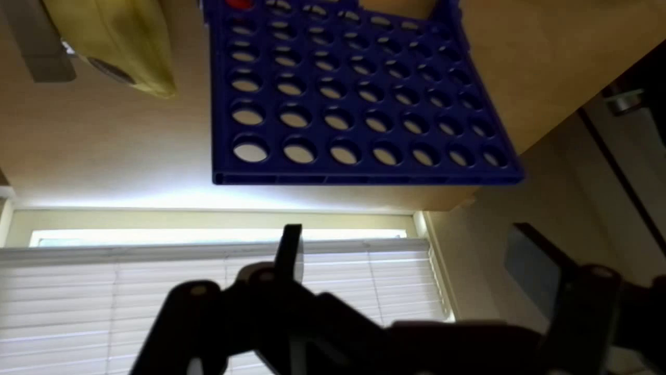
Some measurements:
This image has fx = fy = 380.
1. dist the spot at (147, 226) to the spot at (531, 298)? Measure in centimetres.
That's roughly 81.1 cm.
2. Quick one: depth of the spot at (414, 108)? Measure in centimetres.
It's 32.4 cm away.
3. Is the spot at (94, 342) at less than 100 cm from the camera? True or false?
true
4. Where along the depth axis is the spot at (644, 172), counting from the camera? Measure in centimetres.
It's roughly 121.4 cm from the lens.
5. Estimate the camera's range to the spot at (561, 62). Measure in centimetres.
It's about 57.6 cm away.
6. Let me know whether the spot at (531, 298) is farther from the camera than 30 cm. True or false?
false
